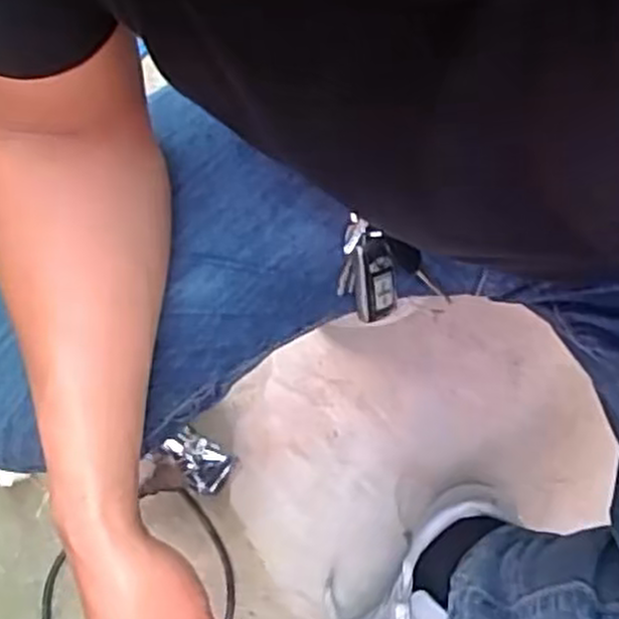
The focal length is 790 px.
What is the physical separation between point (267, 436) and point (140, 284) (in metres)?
0.339

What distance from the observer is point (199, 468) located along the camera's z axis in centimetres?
73.9

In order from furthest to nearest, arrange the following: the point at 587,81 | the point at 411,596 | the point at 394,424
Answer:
the point at 394,424 > the point at 411,596 > the point at 587,81

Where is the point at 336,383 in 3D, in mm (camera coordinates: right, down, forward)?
(27, 73, 778)

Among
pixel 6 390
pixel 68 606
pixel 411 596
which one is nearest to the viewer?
pixel 6 390

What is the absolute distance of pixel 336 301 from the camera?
0.517 m

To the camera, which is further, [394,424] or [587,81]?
[394,424]

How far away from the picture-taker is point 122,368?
1.462 feet

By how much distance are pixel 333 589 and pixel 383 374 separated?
0.678 feet

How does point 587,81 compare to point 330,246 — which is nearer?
point 587,81

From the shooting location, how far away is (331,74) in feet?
1.051

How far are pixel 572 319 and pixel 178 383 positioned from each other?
9.68 inches

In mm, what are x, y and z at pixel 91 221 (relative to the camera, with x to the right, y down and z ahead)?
(-121, -49, 437)

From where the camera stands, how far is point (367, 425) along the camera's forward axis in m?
0.764

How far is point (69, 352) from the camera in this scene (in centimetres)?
43.1

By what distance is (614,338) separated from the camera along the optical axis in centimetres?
41.2

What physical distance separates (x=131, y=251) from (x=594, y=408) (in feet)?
1.643

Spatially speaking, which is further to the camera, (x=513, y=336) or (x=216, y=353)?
(x=513, y=336)

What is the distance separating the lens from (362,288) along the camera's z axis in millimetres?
509

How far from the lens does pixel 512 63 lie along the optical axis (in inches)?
8.88

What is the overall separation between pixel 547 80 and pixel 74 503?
32.9 centimetres

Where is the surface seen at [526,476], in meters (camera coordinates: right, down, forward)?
(0.202, 0.155, 0.736)

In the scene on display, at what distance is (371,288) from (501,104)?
0.276 m
